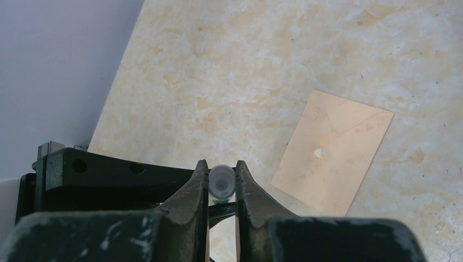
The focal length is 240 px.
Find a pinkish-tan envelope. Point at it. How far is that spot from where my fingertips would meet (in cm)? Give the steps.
Where the fingertips would meet: pixel (225, 165), depth ≈ 14.9 cm
Pinkish-tan envelope: pixel (341, 127), depth ≈ 33.4 cm
Ahead = object depth − fingertip depth = 33.4 − 14.9 = 18.5 cm
Right of the fingertips ≈ 16.0 cm
Down from the fingertips ≈ -2.7 cm
Straight-line distance = √(ahead² + right² + down²) = √(18.5² + 16.0² + (-2.7)²) = 24.6 cm
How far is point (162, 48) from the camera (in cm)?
56.0
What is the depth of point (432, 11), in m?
0.30
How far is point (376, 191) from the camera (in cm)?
30.1
